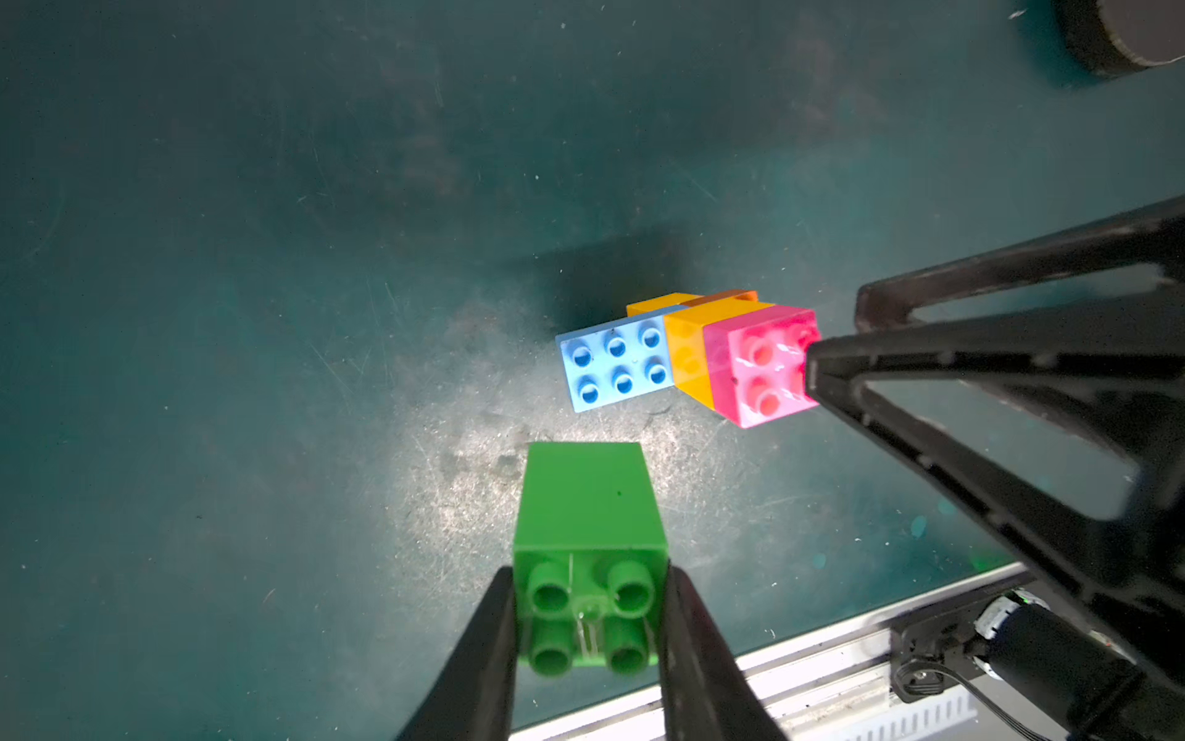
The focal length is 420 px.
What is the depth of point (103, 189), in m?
0.186
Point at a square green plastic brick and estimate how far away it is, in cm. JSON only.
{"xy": [590, 538], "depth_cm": 8.6}
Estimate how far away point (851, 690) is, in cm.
31.7
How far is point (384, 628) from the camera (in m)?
0.242
